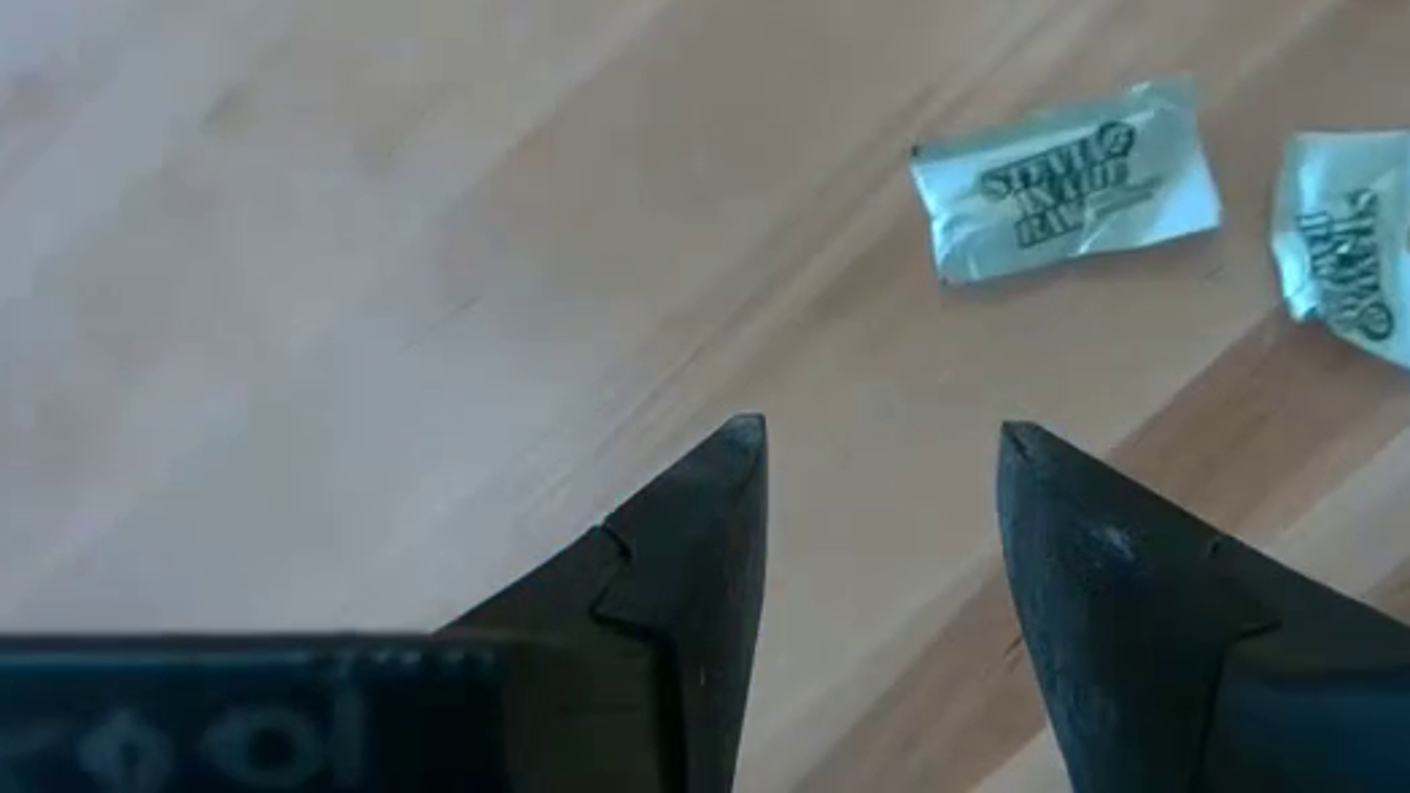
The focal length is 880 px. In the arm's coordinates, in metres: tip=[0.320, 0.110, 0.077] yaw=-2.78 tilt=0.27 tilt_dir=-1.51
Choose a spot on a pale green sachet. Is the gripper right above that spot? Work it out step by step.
Pale green sachet: pixel (1352, 184)
Going straight down, the gripper lands at: (835, 372)
Error right in the picture ≈ 0.109 m
Error up in the picture ≈ 0.039 m
Picture right, in the arm's axes = (cos(yaw), sin(yaw)) = (cos(-2.78), sin(-2.78)) = (-0.935, -0.354)
Picture up, in the arm's axes = (-sin(yaw), cos(yaw)) = (0.354, -0.935)
Move = error right × picture right + error up × picture up = 0.109 × (-0.935, -0.354) + 0.039 × (0.354, -0.935) = (-0.088, -0.075) m
Target = tip + move = (0.320, 0.110) + (-0.088, -0.075) = (0.232, 0.035) m
Length of the move = √((-0.088)² + (-0.075)²) = 0.116 m
Lined up (within 0.02 m)? 0.116 ≥ 0.02, so no
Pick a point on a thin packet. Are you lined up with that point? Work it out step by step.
Thin packet: pixel (1058, 187)
Going straight down, the gripper lands at: (835, 372)
Error right in the picture ≈ 0.045 m
Error up in the picture ≈ 0.039 m
Picture right, in the arm's axes = (cos(yaw), sin(yaw)) = (cos(-2.78), sin(-2.78)) = (-0.935, -0.354)
Picture up, in the arm's axes = (-sin(yaw), cos(yaw)) = (0.354, -0.935)
Move = error right × picture right + error up × picture up = 0.045 × (-0.935, -0.354) + 0.039 × (0.354, -0.935) = (-0.028, -0.052) m
Target = tip + move = (0.320, 0.110) + (-0.028, -0.052) = (0.292, 0.058) m
Length of the move = √((-0.028)² + (-0.052)²) = 0.059 m
Lined up (within 0.02 m)? 0.059 ≥ 0.02, so no
